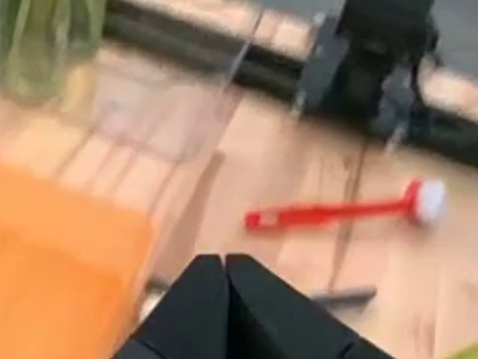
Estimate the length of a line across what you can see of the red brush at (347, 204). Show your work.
Actual span: about 16.8 cm
Edge pixels: (262, 208), (443, 201)
Span in pixels = sqrt((443 - 262)^2 + (208 - 201)^2) = 181 px
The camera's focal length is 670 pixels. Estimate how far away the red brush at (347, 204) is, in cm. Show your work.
Distance from the camera = focal length * actual span / span in pixels = 670 * 16.8 / 181 = 62.2 cm
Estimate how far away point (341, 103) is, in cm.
71.2
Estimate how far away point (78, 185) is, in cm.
59.7
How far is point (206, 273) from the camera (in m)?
0.097
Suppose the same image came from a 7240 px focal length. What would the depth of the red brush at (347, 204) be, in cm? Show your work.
Distance from the camera = focal length * actual span / span in pixels = 7240 * 16.8 / 181 = 672.0 cm
